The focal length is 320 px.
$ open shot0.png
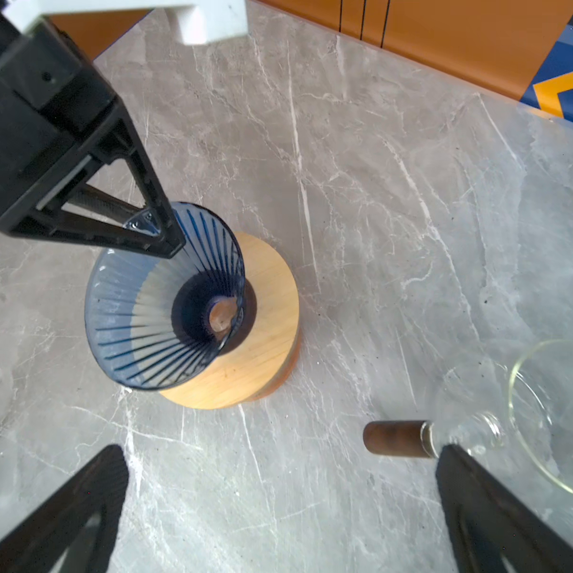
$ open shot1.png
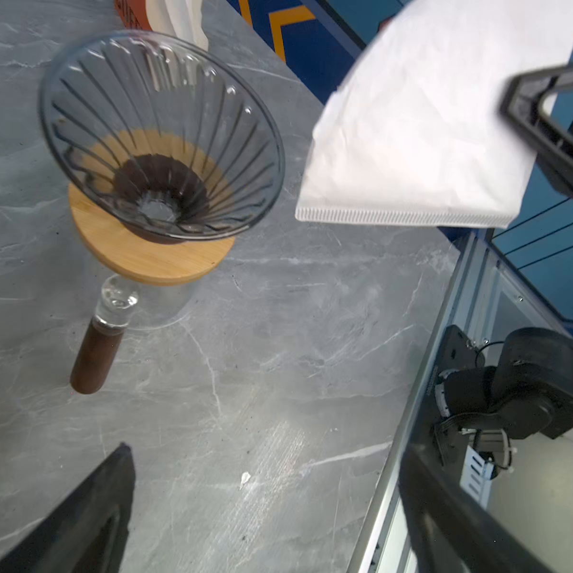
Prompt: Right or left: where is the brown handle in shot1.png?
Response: left

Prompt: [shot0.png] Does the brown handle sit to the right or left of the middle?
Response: right

